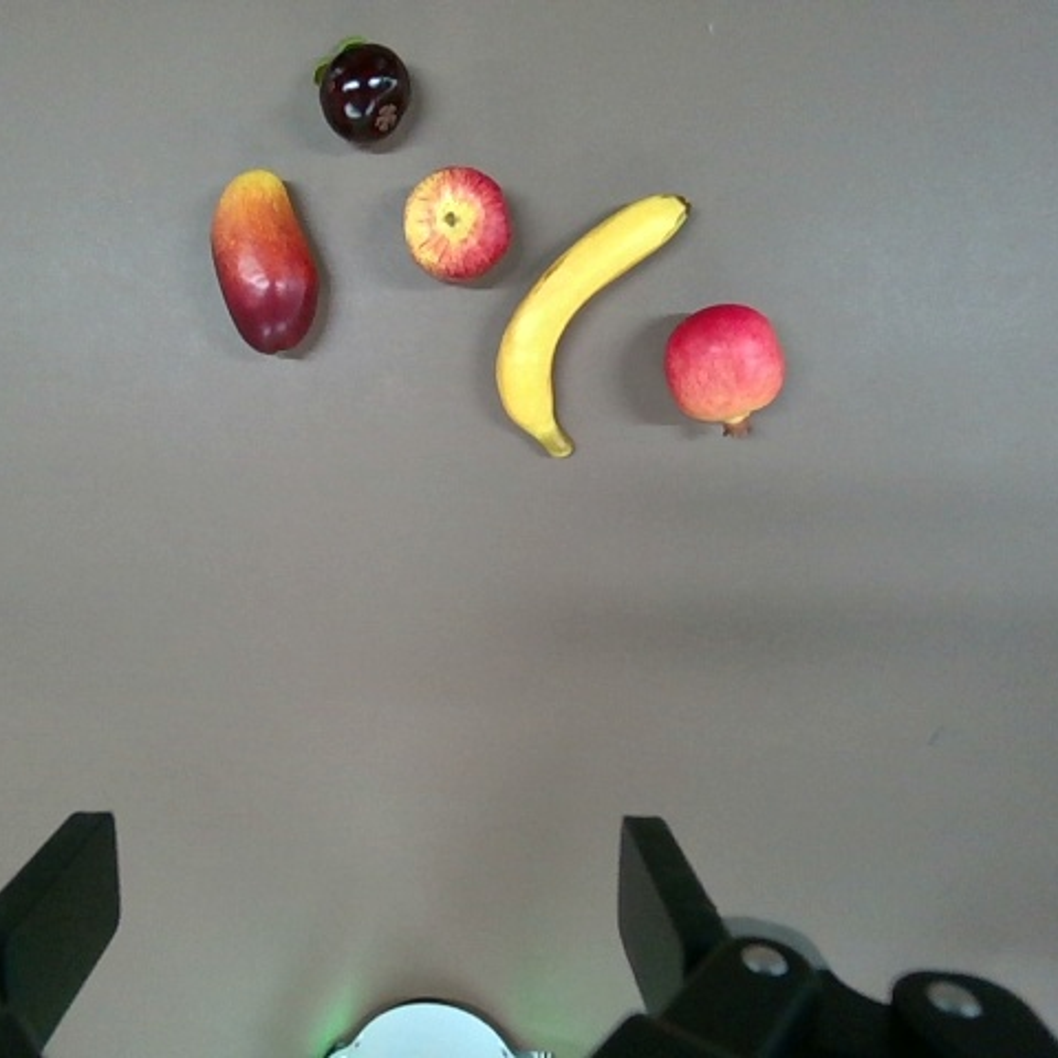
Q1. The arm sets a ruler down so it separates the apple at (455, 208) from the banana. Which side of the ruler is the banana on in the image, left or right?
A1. right

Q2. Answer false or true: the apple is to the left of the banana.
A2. true

